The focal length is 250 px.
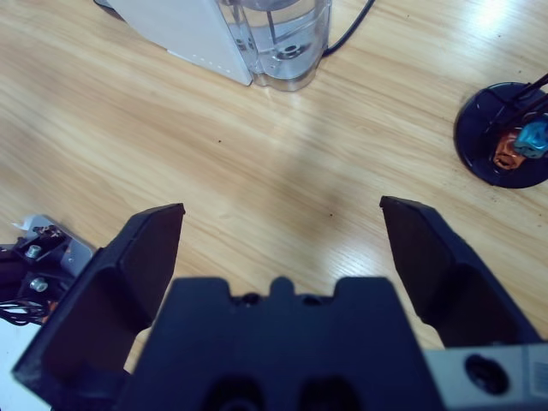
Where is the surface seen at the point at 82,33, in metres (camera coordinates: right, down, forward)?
(-0.285, -0.263, 0.353)

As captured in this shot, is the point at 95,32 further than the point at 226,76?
Yes

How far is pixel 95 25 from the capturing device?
0.350 metres

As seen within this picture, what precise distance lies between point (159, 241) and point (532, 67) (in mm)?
392

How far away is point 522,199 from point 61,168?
55.7 centimetres

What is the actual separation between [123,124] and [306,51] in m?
0.249

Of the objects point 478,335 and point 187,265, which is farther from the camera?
point 187,265

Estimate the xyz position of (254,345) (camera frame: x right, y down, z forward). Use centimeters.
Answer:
(-0.5, 2.3, 4.5)

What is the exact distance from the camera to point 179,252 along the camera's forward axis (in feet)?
1.018

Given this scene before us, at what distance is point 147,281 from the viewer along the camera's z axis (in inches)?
3.34

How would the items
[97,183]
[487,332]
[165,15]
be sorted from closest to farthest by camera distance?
[487,332] → [165,15] → [97,183]

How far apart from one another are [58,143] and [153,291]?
392mm

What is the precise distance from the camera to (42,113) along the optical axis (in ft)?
1.165

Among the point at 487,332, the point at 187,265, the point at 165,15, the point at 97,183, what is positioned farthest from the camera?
the point at 97,183

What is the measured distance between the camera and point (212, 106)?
31.4 centimetres

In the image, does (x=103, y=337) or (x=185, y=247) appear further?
(x=185, y=247)

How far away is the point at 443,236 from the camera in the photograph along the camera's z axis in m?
0.079

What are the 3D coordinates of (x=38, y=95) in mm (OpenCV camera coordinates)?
(-355, -178, 359)

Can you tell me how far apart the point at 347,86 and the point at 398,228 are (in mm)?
243

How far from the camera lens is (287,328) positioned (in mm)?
48

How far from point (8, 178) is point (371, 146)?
0.504 meters

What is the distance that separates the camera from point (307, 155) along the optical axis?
29.3 centimetres

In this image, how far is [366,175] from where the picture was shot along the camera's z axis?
0.281 m
